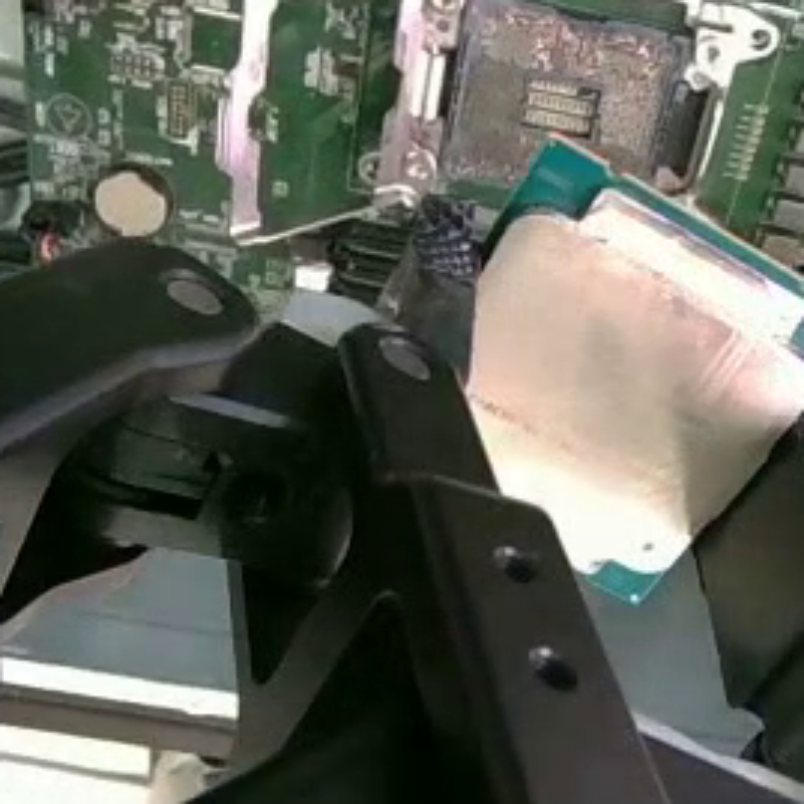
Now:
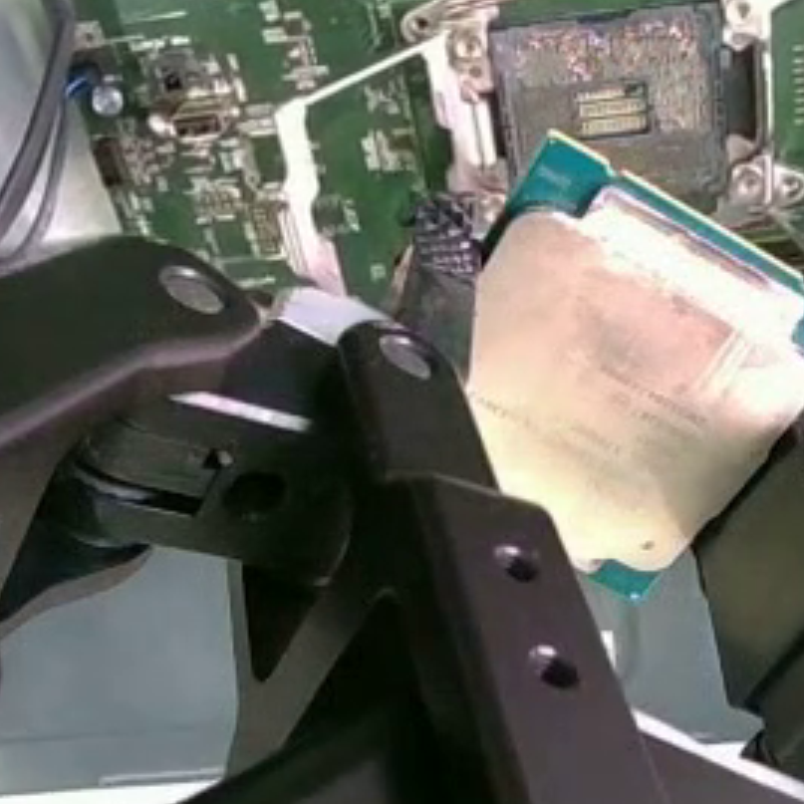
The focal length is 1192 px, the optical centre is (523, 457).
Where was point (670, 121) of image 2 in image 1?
[612, 135]
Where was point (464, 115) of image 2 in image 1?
[420, 63]
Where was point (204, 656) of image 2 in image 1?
hidden
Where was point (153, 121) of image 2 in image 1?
out of view
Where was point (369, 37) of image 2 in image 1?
out of view
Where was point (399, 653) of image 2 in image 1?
on the gripper
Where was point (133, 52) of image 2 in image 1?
out of view
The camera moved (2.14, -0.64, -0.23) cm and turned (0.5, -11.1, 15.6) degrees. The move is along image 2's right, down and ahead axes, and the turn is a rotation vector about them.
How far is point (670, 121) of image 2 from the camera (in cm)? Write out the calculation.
Match in image 1: (612, 135)
Lens distortion: small
Corrected for the turn = (612, 135) rotated by (-0.5, 11.1, -15.6) degrees = (755, 94)
Disparity in x = 755 − 670 = 85 px
Pixels from centre = 755 − 523 = 232 px
Depth = (focal length × move right − pixels from centre × move ahead) ÷ disparity = (1192 × 2.14 − 232 × (-0.23)) ÷ 85 = (2550.88 − (-53.36)) ÷ 85 = 2604.24 ÷ 85 = 30.6 cm
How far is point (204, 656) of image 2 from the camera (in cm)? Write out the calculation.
Match in image 1: hidden, so can't triangulate
Estimated depth ≈ 29.2 cm
